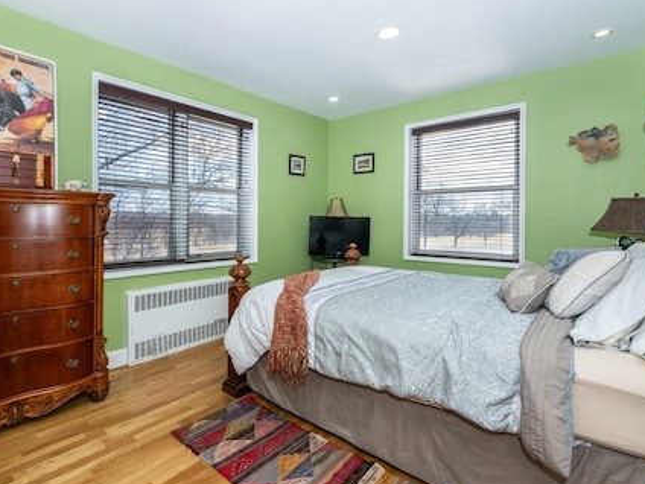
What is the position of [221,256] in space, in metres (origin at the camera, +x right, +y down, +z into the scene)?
(-1.06, 0.15, 3.69)

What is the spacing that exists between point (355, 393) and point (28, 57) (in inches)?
118

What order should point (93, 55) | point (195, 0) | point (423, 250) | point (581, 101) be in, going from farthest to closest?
1. point (423, 250)
2. point (581, 101)
3. point (93, 55)
4. point (195, 0)

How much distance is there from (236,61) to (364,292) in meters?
2.30

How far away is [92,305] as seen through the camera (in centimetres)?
228

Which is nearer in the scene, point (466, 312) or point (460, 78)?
point (466, 312)

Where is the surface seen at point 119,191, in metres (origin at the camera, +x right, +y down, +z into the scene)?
(-1.68, -0.42, 2.88)

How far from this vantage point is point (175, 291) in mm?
3195

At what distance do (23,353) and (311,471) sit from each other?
5.73 ft

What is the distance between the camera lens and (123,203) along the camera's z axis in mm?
2909

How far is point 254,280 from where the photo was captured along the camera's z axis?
3997mm

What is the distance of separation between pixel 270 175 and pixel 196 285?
4.95 feet

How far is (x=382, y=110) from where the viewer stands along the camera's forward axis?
4.39 m

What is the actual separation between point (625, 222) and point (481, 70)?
1719 millimetres

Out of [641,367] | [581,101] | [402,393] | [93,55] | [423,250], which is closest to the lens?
[641,367]

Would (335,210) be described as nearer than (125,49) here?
No

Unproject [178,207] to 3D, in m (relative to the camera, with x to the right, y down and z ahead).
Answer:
(-1.36, -0.32, 3.32)

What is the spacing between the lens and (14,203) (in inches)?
75.9

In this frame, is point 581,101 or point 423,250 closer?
point 581,101

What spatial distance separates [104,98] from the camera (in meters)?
2.77

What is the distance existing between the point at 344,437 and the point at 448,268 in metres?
2.49

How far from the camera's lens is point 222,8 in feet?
7.76

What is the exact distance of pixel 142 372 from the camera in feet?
9.15
